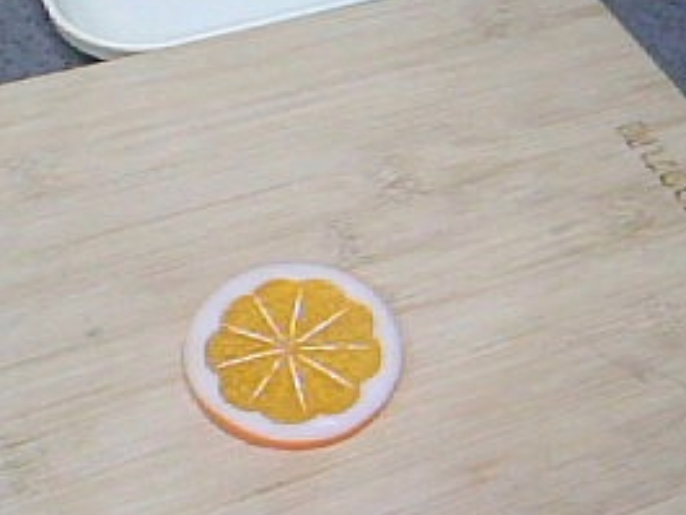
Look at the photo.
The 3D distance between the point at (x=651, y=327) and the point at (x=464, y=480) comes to 7 cm.
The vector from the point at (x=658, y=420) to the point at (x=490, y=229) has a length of 7 cm.
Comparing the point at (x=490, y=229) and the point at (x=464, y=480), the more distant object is the point at (x=490, y=229).
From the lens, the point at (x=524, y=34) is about 43 cm away.
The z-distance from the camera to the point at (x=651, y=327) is 35 cm.
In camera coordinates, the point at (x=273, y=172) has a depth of 38 cm.
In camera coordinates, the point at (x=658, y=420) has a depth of 33 cm.
